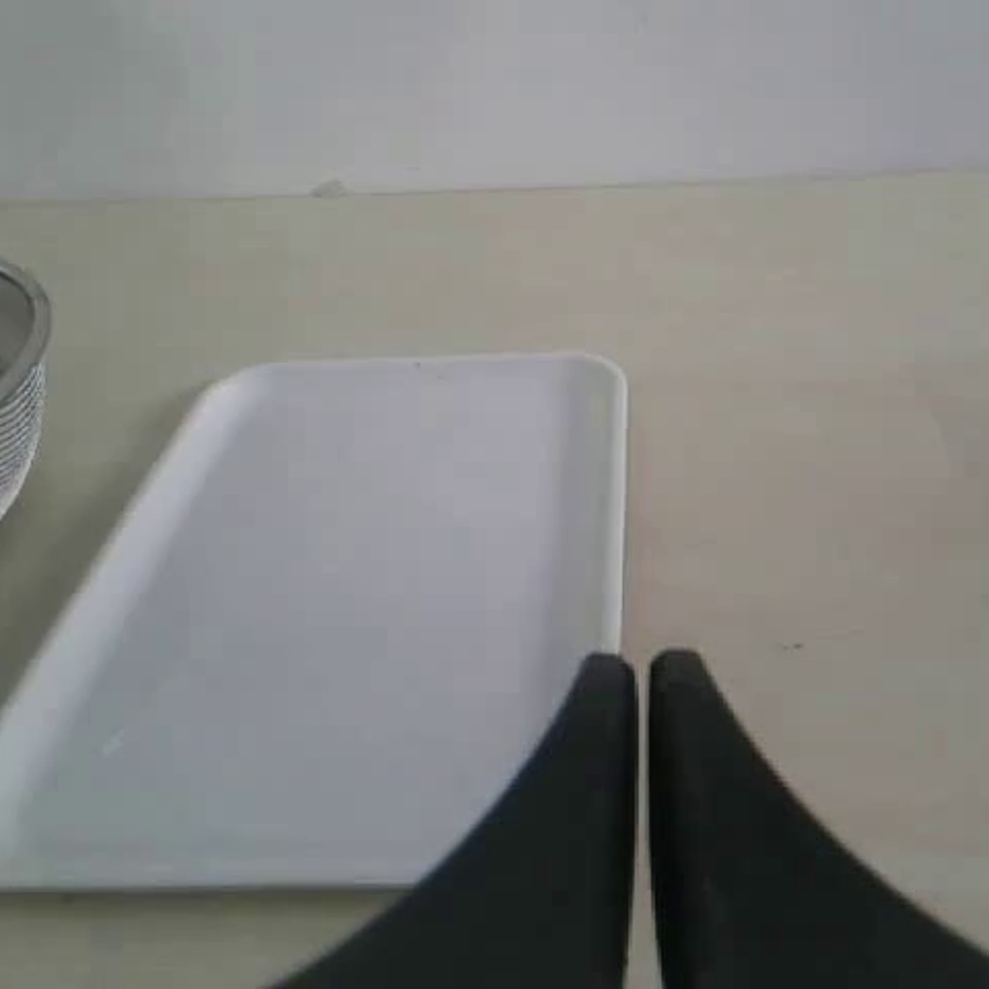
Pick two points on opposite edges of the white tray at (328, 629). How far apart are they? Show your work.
Actual size ≈ 20.7 cm
Opposite edges: (60, 621), (619, 621)
Size in the image = 619 - 60 = 559 px
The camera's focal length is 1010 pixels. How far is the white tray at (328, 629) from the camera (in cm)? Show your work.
Depth = focal length × actual size / size in the image = 1010 × 20.7 / 559 = 37.4 cm
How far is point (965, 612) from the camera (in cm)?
37.8
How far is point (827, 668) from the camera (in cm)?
35.9
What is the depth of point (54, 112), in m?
0.680
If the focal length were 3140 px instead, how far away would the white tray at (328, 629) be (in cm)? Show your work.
Depth = focal length × actual size / size in the image = 3140 × 20.7 / 559 = 116.3 cm
